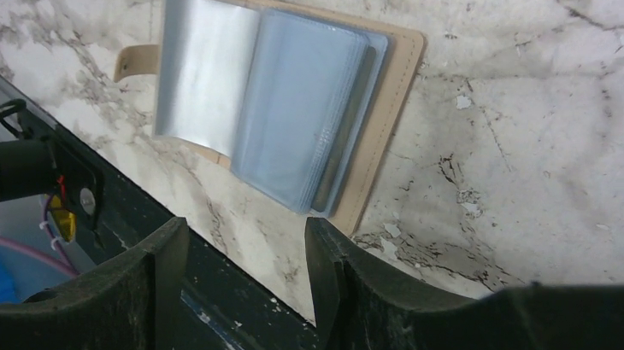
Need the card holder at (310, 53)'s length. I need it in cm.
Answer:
Approximately 9.4 cm
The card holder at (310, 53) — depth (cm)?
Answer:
Approximately 17.9 cm
